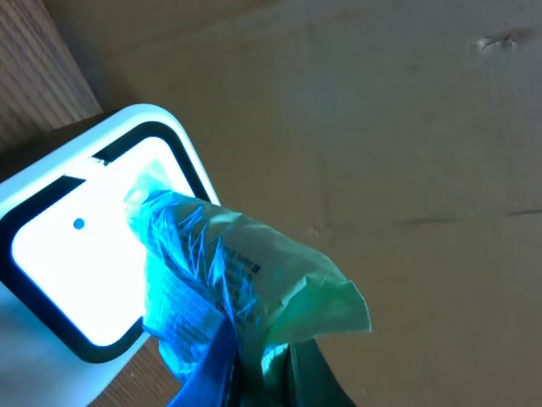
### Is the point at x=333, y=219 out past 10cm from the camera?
yes

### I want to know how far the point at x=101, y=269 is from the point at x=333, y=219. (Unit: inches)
Close to 6.0in.

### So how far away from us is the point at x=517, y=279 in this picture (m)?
Approximately 0.231m.

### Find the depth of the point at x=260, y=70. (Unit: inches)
Roughly 7.9in.

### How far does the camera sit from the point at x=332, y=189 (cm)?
Maybe 23.2cm.

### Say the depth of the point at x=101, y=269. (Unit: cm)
Depth: 13.4cm.

